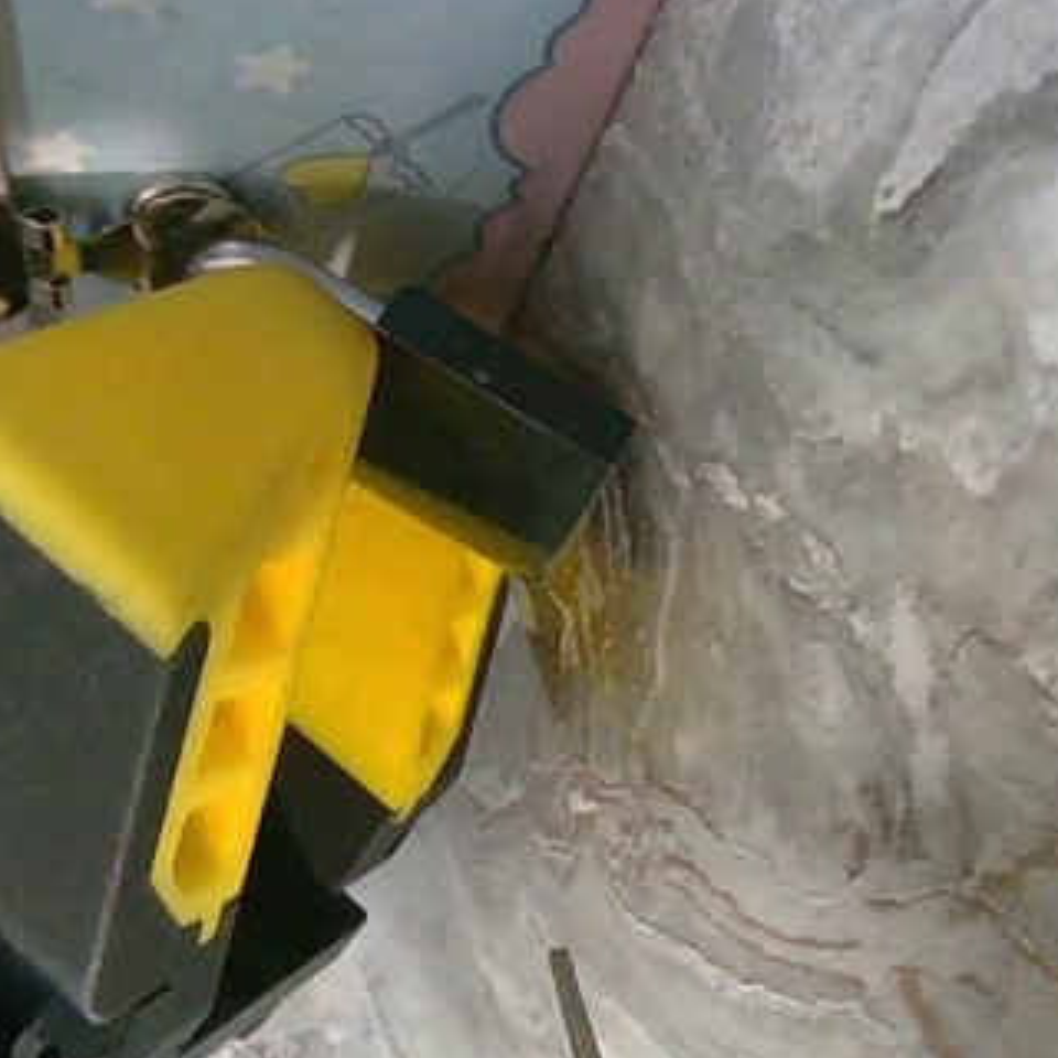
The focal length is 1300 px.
Question: Planning a pinch grasp on the tiny black blocky padlock: how wide is it, in cm? Return JSON.
Answer: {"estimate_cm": 2.7}

Question: If you measured straight from the tiny black blocky padlock at (520, 454) to the pastel blue cartoon tin at (319, 41) with a ruler, what would you get, in cm? Return JSON.
Answer: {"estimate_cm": 4.4}

Question: Guess how far the tiny black blocky padlock is from the lens. Measure in cm. Return JSON.
Answer: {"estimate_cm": 14.0}

